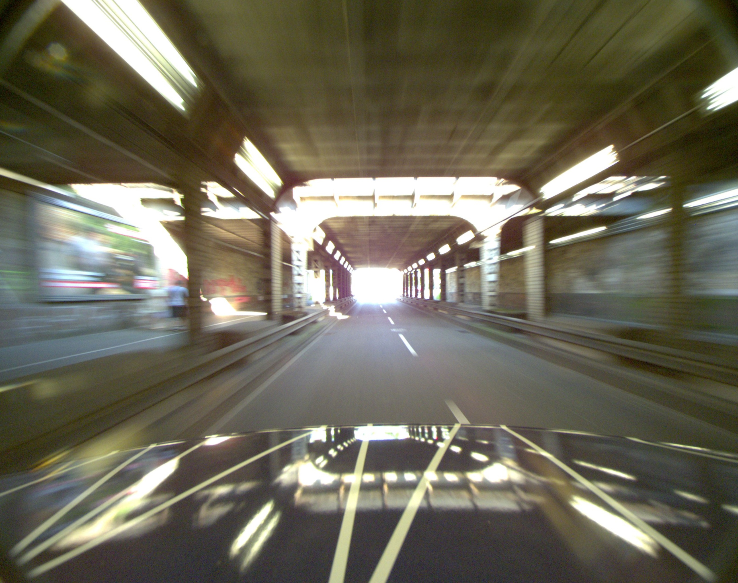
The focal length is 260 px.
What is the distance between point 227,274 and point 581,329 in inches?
684

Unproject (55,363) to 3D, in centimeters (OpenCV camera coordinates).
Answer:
(-676, 147, 557)

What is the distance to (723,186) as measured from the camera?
27.7 ft

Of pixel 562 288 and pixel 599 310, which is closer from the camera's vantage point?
pixel 599 310

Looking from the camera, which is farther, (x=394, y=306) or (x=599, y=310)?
(x=394, y=306)

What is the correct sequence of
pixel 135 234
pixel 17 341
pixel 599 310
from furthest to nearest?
pixel 599 310 > pixel 135 234 > pixel 17 341

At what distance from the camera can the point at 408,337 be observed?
876 centimetres

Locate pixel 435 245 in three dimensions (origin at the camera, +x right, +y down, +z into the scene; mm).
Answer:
(4395, -3308, 17486)

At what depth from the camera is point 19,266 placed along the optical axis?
263 inches

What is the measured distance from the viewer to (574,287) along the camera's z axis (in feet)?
45.9

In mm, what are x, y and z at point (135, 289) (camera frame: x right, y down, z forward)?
(-8835, -201, 9724)

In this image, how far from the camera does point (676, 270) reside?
398 centimetres

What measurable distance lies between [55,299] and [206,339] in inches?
268

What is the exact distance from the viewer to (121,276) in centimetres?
921

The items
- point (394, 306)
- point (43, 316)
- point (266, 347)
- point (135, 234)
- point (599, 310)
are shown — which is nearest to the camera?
point (266, 347)

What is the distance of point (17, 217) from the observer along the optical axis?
662 centimetres

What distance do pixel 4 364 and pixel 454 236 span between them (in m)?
15.6

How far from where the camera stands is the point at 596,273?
1268 cm

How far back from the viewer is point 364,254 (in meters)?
22.0

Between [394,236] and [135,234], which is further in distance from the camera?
[394,236]

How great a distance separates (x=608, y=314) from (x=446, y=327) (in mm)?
7683

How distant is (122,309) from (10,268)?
2.99 meters

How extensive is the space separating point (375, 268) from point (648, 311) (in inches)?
1179
